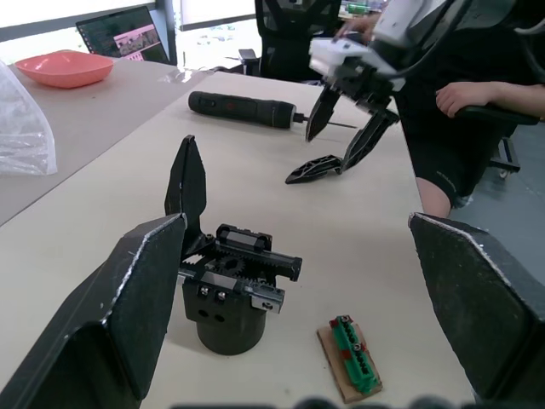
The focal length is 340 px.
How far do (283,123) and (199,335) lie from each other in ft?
1.17

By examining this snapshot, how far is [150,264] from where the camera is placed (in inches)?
2.87

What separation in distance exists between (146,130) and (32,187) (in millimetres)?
170

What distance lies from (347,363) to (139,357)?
174 millimetres

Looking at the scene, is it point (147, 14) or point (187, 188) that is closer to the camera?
point (187, 188)

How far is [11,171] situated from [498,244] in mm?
444

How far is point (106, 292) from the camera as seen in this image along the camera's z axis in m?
0.06

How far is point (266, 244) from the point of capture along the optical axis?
8.44 inches

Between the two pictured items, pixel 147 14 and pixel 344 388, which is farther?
pixel 147 14

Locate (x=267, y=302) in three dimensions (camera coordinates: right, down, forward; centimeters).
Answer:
(-0.3, 5.5, 18.3)

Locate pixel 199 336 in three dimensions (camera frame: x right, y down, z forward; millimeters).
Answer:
(-49, 90, 221)

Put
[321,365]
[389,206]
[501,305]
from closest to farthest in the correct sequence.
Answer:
[501,305]
[321,365]
[389,206]

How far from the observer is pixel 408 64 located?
0.993 ft

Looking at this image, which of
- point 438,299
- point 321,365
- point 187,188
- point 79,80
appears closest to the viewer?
point 438,299

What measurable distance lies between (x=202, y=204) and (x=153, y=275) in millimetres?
123

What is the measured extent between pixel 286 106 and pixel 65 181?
30.7 cm

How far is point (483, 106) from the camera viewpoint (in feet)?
2.74

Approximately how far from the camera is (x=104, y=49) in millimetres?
1023

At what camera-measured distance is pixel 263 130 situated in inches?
19.73

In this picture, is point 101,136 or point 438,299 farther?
point 101,136

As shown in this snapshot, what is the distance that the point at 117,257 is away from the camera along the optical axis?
2.69 inches

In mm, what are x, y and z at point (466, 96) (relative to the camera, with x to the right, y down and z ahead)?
(482, -261, 834)

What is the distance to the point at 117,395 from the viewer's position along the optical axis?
62 mm
